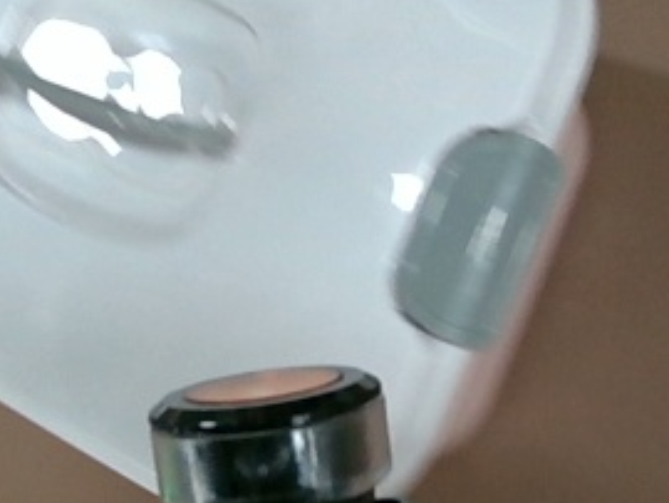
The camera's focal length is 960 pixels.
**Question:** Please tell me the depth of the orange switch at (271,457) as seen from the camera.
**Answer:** The camera is 0.125 meters from the orange switch at (271,457).

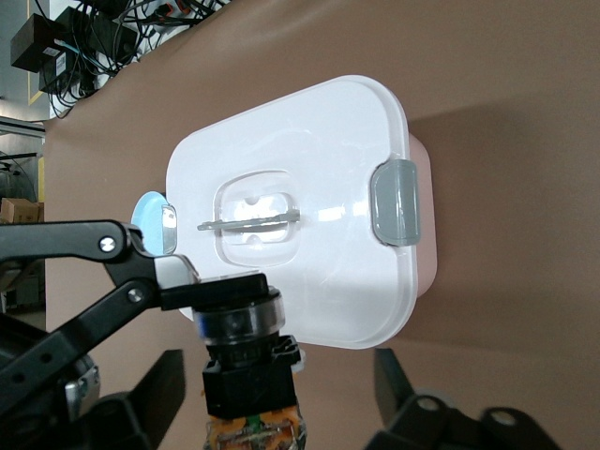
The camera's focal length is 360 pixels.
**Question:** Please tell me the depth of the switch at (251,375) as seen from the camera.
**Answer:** The camera is 0.133 meters from the switch at (251,375).

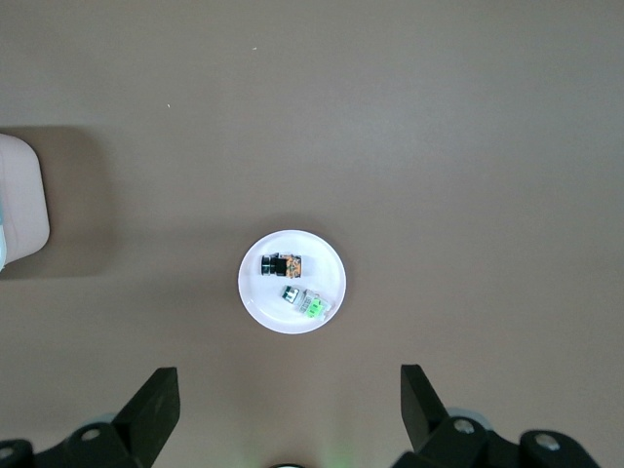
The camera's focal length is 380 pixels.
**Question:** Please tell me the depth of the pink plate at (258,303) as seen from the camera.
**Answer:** The camera is 0.659 meters from the pink plate at (258,303).

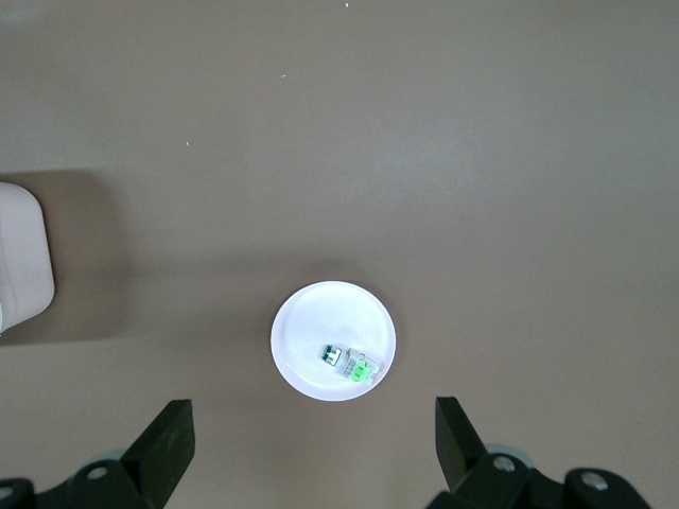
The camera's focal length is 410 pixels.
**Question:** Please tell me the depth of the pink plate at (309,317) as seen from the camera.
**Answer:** The camera is 0.605 meters from the pink plate at (309,317).

